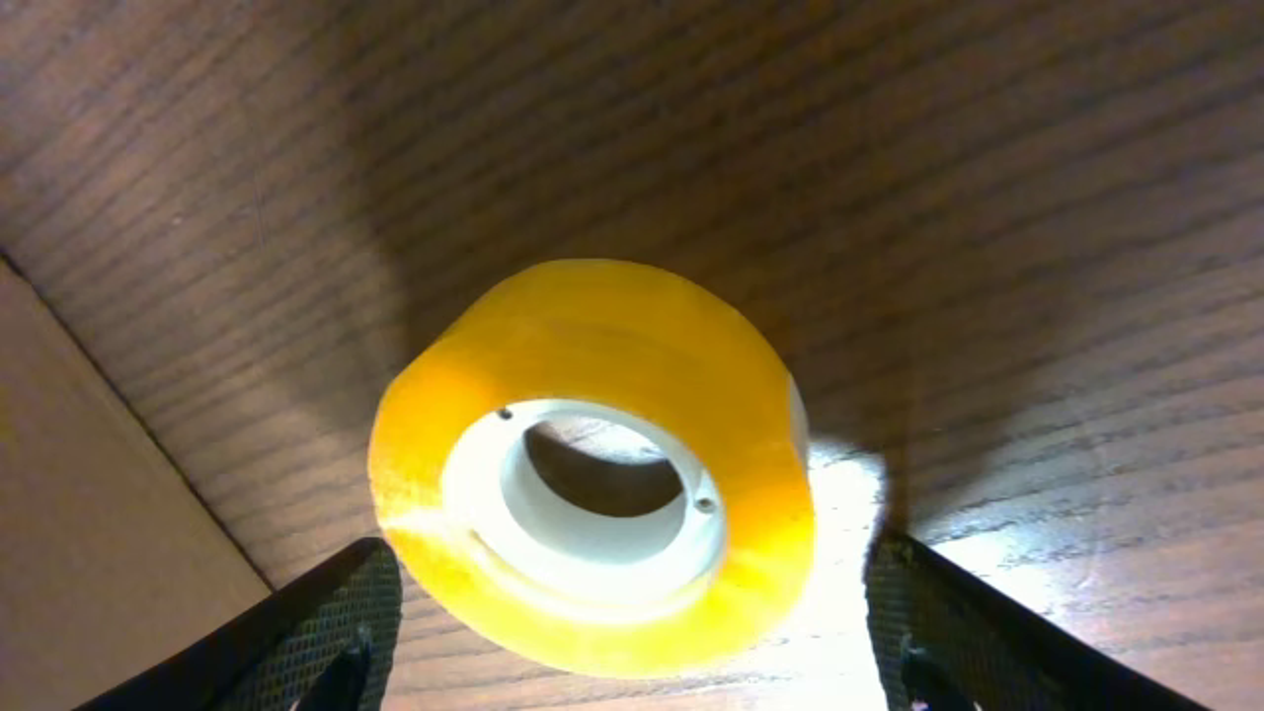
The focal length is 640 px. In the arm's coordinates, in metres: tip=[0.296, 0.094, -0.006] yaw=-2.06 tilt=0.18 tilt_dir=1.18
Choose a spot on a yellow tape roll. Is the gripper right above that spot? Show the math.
Yellow tape roll: at (603, 465)
Spot straight below the gripper: (624, 588)
Gap right in the picture ≈ -0.006 m
Gap up in the picture ≈ 0.015 m
Picture right, in the arm's axes = (cos(yaw), sin(yaw)) = (cos(-2.06), sin(-2.06)) = (-0.470, -0.883)
Picture up, in the arm's axes = (-sin(yaw), cos(yaw)) = (0.883, -0.470)
Move = gap right * picture right + gap up * picture up = -0.006 * (-0.470, -0.883) + 0.015 * (0.883, -0.470) = (0.016, -0.002) m
Goal = tip + move = (0.296, 0.094) + (0.016, -0.002) = (0.312, 0.092) m
Distance to move = sqrt(0.016^2 + (-0.002)^2) = 0.016 m
Lined up (within 0.02 m)? 0.016 < 0.02, so yes
